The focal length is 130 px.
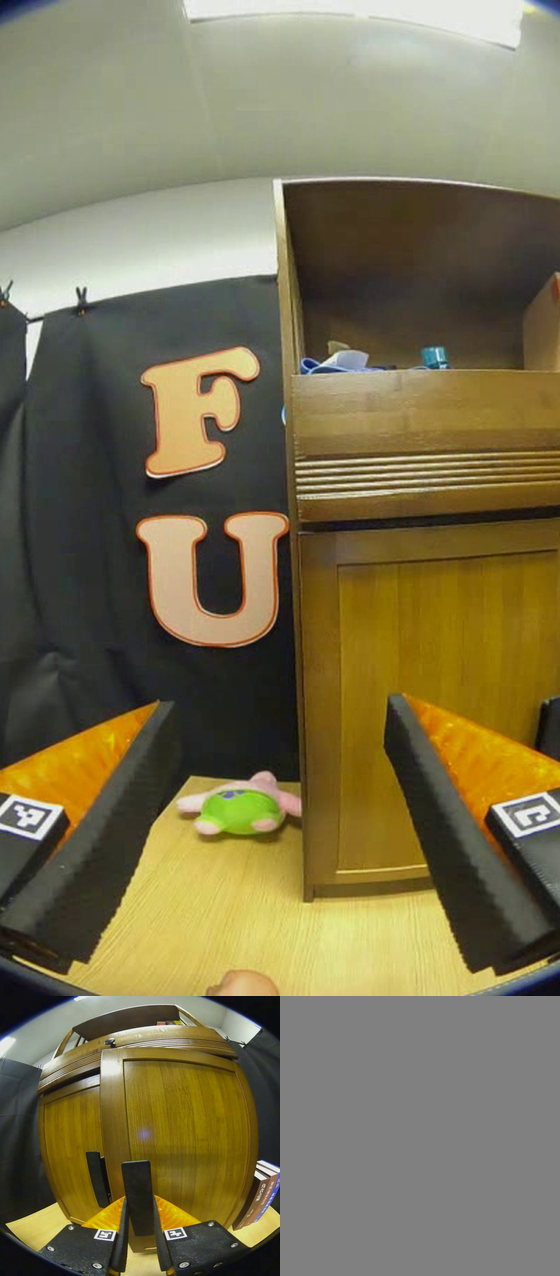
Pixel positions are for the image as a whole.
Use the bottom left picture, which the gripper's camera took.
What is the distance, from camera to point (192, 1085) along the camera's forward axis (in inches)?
6.42

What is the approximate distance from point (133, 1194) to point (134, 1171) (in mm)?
29

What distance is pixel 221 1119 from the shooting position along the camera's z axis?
16.9 centimetres

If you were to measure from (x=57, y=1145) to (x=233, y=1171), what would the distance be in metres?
0.349

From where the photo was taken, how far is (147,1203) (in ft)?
0.371

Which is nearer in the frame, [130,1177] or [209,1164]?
[130,1177]

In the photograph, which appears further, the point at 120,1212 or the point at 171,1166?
the point at 171,1166

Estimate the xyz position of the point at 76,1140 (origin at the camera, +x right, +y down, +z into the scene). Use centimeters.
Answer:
(-11.8, 0.9, 21.3)

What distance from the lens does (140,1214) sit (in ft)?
0.360

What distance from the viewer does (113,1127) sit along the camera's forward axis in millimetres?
156

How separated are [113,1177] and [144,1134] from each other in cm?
7.6

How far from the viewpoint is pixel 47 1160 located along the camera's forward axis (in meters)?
0.227

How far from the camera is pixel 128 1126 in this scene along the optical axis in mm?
160

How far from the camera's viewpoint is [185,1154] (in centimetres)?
17.0

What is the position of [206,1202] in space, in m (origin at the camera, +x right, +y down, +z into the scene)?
(0.119, 0.132, 0.169)

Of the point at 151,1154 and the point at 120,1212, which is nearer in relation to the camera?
the point at 120,1212

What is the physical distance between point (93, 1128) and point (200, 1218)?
0.895 feet
